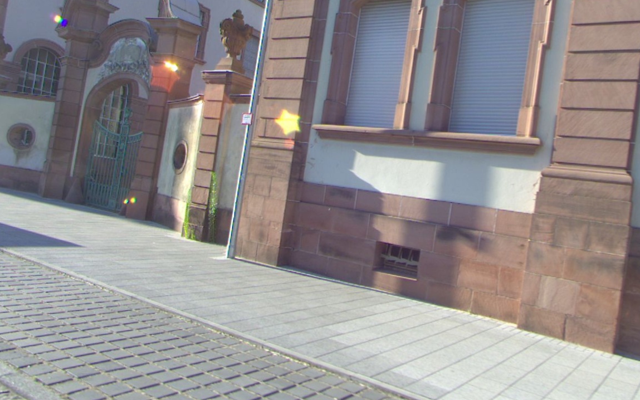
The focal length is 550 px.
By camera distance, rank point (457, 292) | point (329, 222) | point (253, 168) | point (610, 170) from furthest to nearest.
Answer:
1. point (253, 168)
2. point (329, 222)
3. point (457, 292)
4. point (610, 170)

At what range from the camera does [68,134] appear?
57.4ft

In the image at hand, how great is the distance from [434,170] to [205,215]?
212 inches

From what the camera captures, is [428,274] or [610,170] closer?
[610,170]

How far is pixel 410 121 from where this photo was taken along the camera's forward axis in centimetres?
850

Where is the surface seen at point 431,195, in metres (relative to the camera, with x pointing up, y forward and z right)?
(0.07, 8.23, 1.70)

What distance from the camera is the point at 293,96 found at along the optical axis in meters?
9.87

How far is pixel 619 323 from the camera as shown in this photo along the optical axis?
21.0 feet

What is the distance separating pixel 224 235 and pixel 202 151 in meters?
1.85

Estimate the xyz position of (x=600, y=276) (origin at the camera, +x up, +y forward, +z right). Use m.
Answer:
(-0.90, 6.43, 3.41)

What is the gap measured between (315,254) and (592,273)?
4.50 metres

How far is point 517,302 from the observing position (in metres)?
7.21

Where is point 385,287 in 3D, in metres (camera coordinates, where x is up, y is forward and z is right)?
(-1.30, 8.49, 1.03)

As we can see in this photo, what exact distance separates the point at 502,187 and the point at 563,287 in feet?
5.19

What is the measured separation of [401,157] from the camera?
8.58 meters

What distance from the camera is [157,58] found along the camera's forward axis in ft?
47.9

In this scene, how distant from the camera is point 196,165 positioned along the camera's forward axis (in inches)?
473

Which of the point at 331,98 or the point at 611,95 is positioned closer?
the point at 611,95

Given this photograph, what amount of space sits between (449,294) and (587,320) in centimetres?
194

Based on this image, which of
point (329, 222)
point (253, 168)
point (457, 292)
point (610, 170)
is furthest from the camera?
point (253, 168)

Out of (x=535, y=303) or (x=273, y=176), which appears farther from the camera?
(x=273, y=176)

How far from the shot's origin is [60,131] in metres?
17.4

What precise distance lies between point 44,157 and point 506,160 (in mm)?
15464
